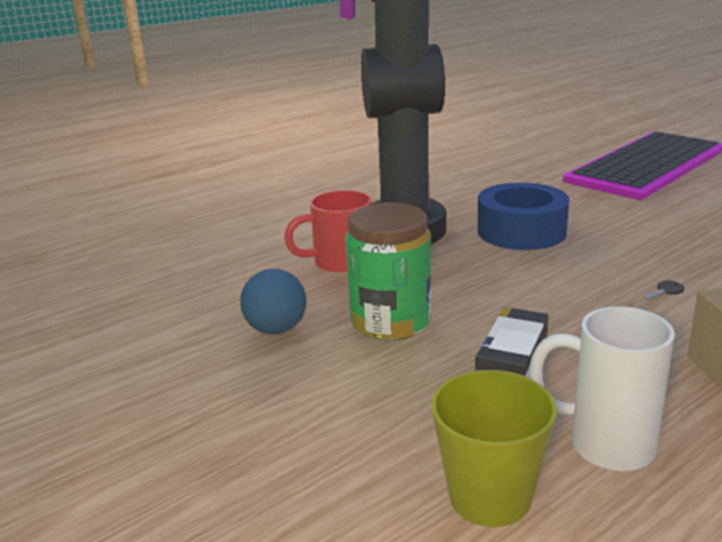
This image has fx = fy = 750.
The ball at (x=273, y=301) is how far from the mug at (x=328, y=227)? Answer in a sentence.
The vector from the mug at (x=328, y=227) to the ball at (x=273, y=301) has a length of 16.8 cm.
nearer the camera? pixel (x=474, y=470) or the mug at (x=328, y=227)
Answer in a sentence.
The nearer to the camera, of pixel (x=474, y=470) and the mug at (x=328, y=227), is pixel (x=474, y=470).
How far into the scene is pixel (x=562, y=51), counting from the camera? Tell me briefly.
Pixel (x=562, y=51) sits 210.5 cm from the camera.
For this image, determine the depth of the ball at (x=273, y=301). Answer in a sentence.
Relative to the camera, the ball at (x=273, y=301) sits at a depth of 72.7 cm.
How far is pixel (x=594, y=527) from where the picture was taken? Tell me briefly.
The distance between the lens and pixel (x=594, y=527) is 51.0 cm.
